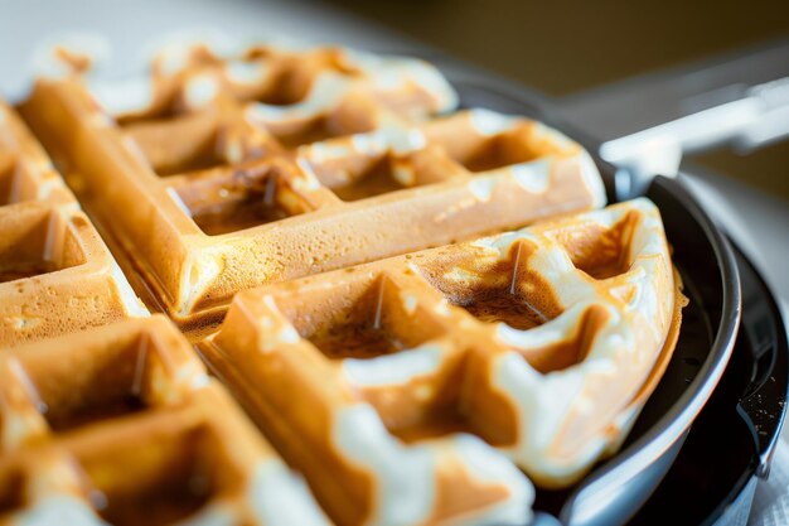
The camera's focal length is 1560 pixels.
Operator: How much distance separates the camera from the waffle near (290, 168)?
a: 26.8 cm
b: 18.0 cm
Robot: a
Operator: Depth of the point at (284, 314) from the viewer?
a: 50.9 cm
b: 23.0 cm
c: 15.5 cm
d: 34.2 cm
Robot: b
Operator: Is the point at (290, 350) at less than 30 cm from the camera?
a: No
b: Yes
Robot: b
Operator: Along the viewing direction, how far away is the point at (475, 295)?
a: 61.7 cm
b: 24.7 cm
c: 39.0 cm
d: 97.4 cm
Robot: b
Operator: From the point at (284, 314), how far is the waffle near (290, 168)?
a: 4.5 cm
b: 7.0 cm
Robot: a
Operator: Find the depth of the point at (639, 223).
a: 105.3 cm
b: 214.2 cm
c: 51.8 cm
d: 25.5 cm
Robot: d
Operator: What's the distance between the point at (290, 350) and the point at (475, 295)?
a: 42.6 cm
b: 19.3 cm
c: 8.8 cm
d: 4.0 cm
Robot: d
